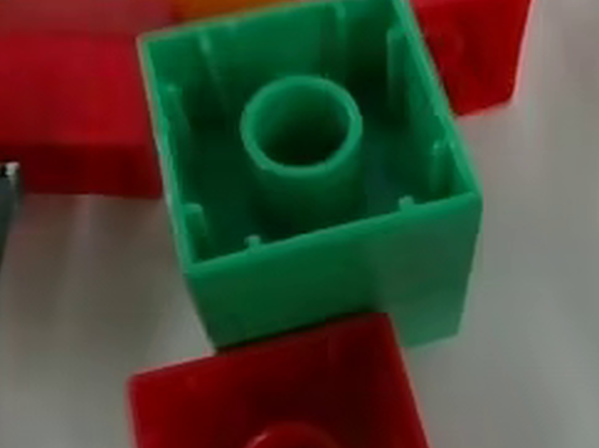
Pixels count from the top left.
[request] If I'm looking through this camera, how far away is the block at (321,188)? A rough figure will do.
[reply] around 0.11 m
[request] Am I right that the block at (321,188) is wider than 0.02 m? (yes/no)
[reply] yes
